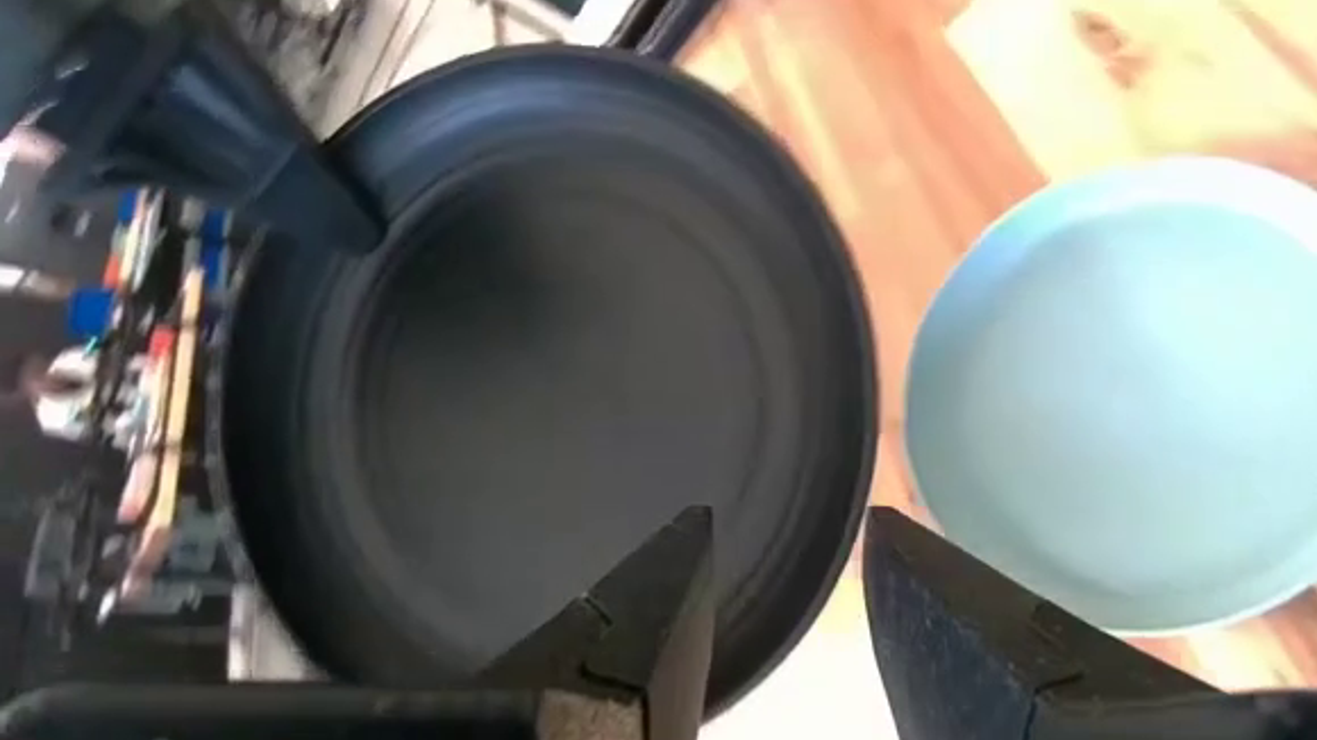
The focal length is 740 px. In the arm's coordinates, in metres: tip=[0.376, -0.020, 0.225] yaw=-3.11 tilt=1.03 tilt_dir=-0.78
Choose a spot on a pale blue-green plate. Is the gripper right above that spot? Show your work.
Pale blue-green plate: at (1168, 375)
Spot straight below the gripper: (1250, 601)
Error right in the picture ≈ -0.014 m
Error up in the picture ≈ 0.088 m
Picture right, in the arm's axes = (cos(yaw), sin(yaw)) = (cos(-3.11), sin(-3.11)) = (-1.000, -0.032)
Picture up, in the arm's axes = (-sin(yaw), cos(yaw)) = (0.032, -1.000)
Move = error right × picture right + error up × picture up = -0.014 × (-1.000, -0.032) + 0.088 × (0.032, -1.000) = (0.017, -0.088) m
Target = tip + move = (0.376, -0.020) + (0.017, -0.088) = (0.393, -0.108) m
Distance to move = √(0.017² + (-0.088)²) = 0.090 m
Lined up (within 0.02 m)? 0.090 ≥ 0.02, so no
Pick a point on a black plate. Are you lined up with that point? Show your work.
Black plate: at (577, 368)
Spot straight below the gripper: (1250, 601)
Error right in the picture ≈ -0.105 m
Error up in the picture ≈ 0.064 m
Picture right, in the arm's axes = (cos(yaw), sin(yaw)) = (cos(-3.11), sin(-3.11)) = (-1.000, -0.032)
Picture up, in the arm's axes = (-sin(yaw), cos(yaw)) = (0.032, -1.000)
Move = error right × picture right + error up × picture up = -0.105 × (-1.000, -0.032) + 0.064 × (0.032, -1.000) = (0.107, -0.061) m
Target = tip + move = (0.376, -0.020) + (0.107, -0.061) = (0.483, -0.081) m
Distance to move = √(0.107² + (-0.061)²) = 0.123 m
Lined up (within 0.02 m)? 0.123 ≥ 0.02, so no
